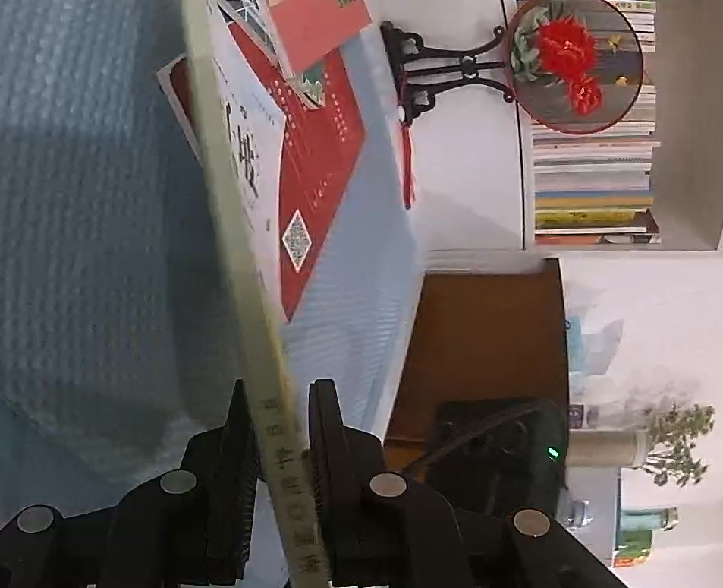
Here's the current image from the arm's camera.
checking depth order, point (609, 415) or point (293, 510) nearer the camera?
point (293, 510)

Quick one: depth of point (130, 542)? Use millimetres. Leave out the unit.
60

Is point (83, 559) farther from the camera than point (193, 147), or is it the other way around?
point (193, 147)

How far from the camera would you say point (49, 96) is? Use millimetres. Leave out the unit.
115

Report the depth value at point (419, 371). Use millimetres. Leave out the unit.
709

